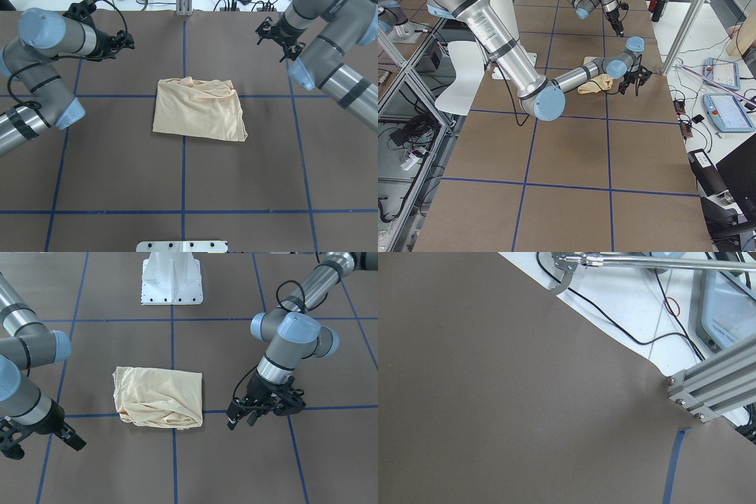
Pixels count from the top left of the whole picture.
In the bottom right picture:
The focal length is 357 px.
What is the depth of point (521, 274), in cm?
37.4
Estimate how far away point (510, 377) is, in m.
0.33
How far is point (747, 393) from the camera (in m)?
0.37
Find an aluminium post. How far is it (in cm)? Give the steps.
Location: (725, 381)
Edge pixels: (723, 350), (750, 402)
Size in pixels = √((750 − 723)² + (402 − 350)²) = 59 px
Real size ≈ 6.4 cm
Depth = focal length × real size ÷ size in pixels = 357 × 6.4 ÷ 59 = 38.7 cm
